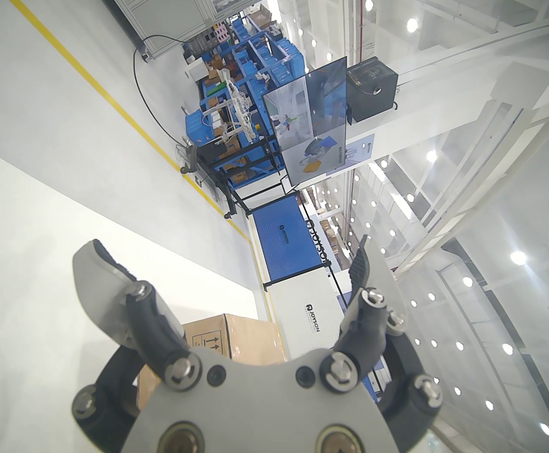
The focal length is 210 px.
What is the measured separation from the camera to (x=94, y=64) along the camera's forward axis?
1.351 metres

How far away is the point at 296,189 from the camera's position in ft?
12.844

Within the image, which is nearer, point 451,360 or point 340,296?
point 340,296

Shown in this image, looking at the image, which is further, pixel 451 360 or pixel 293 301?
pixel 451 360

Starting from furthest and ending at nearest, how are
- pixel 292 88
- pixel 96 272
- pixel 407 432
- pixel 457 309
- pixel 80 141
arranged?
pixel 457 309 → pixel 292 88 → pixel 80 141 → pixel 96 272 → pixel 407 432

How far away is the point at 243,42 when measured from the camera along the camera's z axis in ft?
14.263

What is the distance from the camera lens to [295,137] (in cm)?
233.7

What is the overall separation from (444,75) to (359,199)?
3.374 meters

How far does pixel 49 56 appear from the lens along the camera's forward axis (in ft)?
3.177

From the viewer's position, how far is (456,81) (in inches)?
124.69

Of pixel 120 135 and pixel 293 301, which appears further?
pixel 293 301

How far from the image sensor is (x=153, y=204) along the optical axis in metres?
1.485

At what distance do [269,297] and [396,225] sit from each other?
4.153 m

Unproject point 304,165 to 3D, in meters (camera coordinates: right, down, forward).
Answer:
(0.388, -0.801, 2.755)

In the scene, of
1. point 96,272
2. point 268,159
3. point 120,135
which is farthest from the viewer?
point 268,159

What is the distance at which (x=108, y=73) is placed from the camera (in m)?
1.479

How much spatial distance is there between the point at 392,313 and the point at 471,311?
6727 mm

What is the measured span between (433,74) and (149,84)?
4235 mm

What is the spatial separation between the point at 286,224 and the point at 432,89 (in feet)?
10.398

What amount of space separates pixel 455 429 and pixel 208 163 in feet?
29.861

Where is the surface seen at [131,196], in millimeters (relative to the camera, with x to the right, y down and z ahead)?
(-934, -200, 1286)

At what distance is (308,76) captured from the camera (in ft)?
6.012

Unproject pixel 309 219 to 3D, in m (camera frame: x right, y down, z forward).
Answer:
(0.612, -0.131, 3.757)
